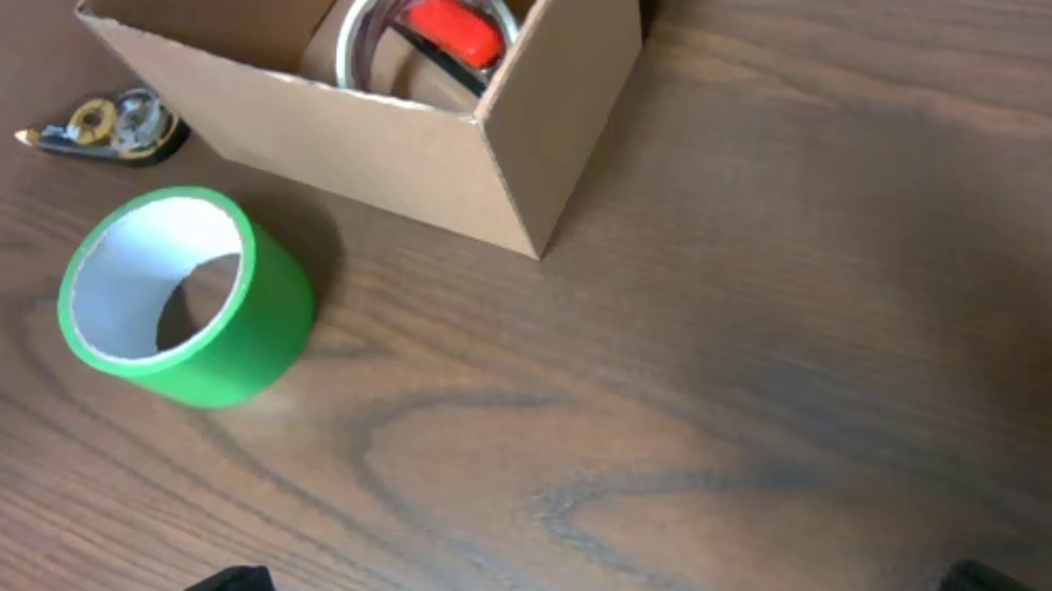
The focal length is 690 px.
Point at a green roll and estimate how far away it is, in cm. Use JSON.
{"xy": [180, 227], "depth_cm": 31.6}
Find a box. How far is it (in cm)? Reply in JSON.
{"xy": [473, 170], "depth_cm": 26.1}
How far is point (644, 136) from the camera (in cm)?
34.1
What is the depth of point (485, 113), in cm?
23.2
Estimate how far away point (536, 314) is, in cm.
31.5
